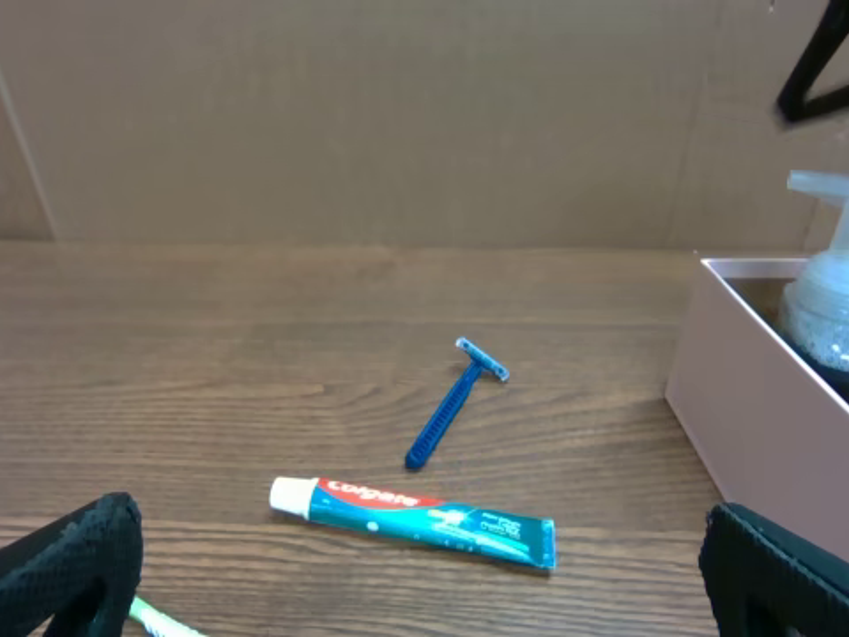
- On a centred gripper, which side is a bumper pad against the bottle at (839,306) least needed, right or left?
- Left.
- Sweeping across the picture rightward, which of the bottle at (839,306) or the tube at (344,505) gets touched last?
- The bottle.
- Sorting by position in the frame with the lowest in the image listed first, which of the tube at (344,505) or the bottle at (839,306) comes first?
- The tube.
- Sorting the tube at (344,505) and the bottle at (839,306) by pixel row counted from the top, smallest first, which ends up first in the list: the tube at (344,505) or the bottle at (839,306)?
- The bottle.
